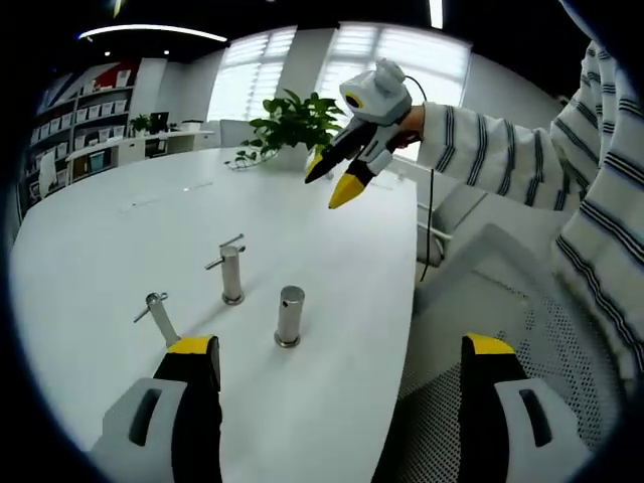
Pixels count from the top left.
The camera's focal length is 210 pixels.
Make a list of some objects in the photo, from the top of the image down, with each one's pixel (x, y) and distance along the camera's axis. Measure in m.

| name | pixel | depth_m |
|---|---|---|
| green potted plant | [293, 127] | 0.764 |
| metal cylinder | [232, 294] | 0.207 |
| metal cylinder | [292, 299] | 0.160 |

